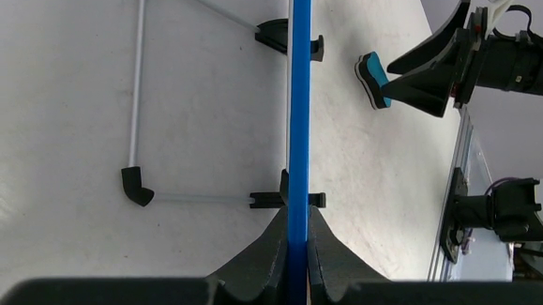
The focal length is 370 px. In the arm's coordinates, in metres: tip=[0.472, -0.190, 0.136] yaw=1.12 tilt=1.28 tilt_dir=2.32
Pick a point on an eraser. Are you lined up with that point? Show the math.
Eraser: at (373, 80)
Spot straight below the gripper: (142, 228)
Gap right in the image ≈ 0.274 m
Gap up in the image ≈ 0.197 m
Image right, in the arm's axes = (cos(yaw), sin(yaw)) = (cos(1.12), sin(1.12)) = (0.436, 0.900)
Image up, in the arm's axes = (-sin(yaw), cos(yaw)) = (-0.900, 0.436)
Move = gap right × image right + gap up × image up = 0.274 × (0.436, 0.900) + 0.197 × (-0.900, 0.436) = (-0.058, 0.332) m
New position = tip + move = (0.472, -0.190) + (-0.058, 0.332) = (0.414, 0.142) m
Distance to move = √((-0.058)² + 0.332²) = 0.337 m
Lined up (within 0.02 m)? 0.337 ≥ 0.02, so no
